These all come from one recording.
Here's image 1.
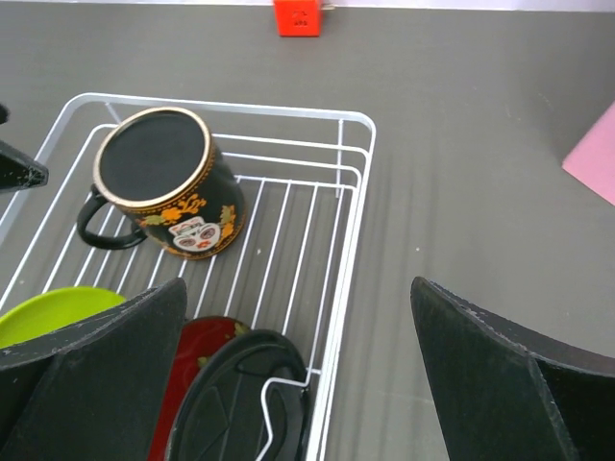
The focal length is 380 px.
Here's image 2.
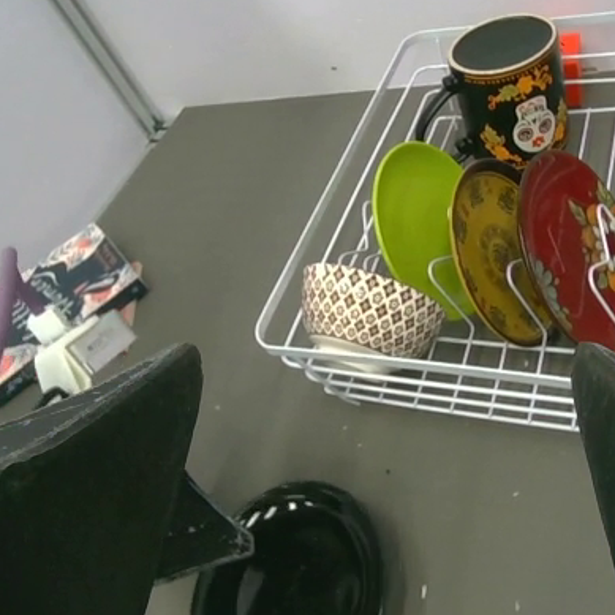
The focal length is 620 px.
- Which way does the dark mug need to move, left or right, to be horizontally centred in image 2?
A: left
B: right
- A
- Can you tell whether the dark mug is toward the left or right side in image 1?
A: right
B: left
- B
